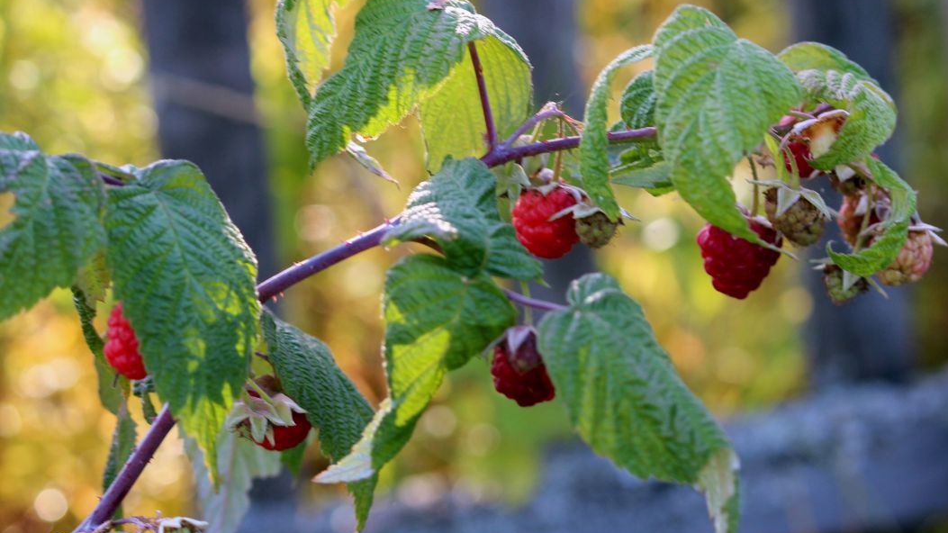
the ripe red raspberry seen at (738, 258) measured width: 1.7 cm.
sensor-to-raspberry cluster seen at (560, 221) distance: 37.0 cm.
more distant of the ripe red raspberry seen at (738, 258) / the green foliage seen at (638, 406): The ripe red raspberry.
the ripe red raspberry seen at (738, 258)–the green foliage seen at (638, 406) distance: 7.3 cm.
